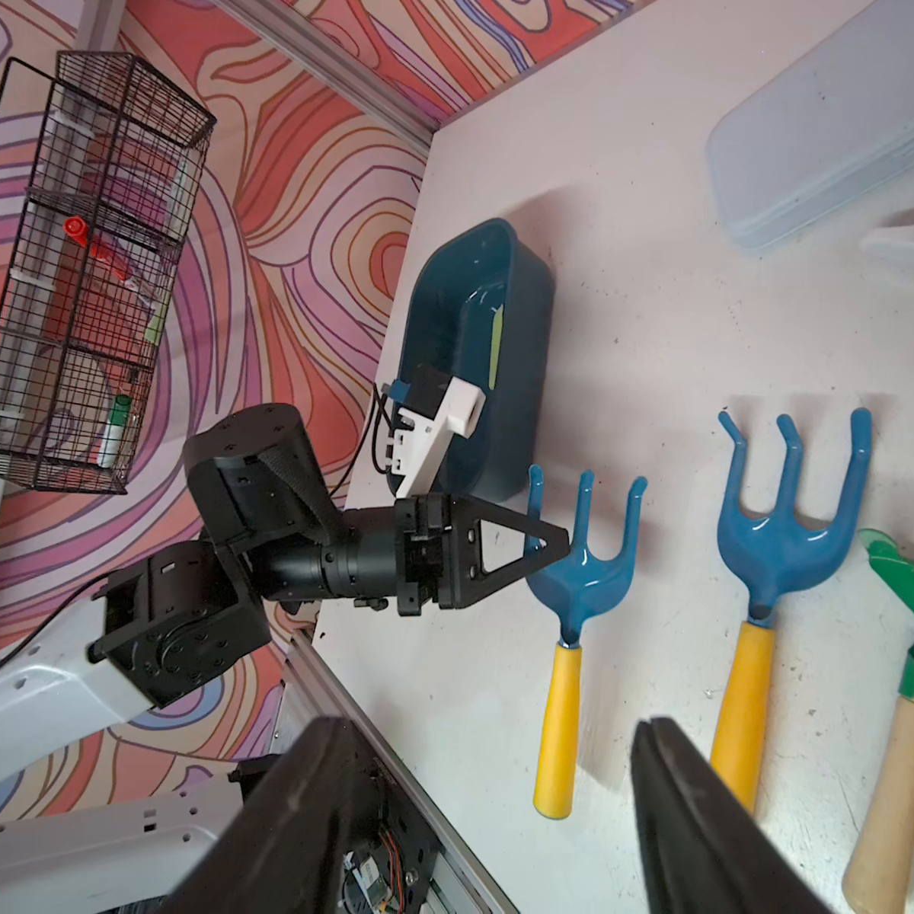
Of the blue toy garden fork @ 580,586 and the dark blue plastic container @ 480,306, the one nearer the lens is the blue toy garden fork.
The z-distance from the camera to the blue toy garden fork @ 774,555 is 28.8 cm.
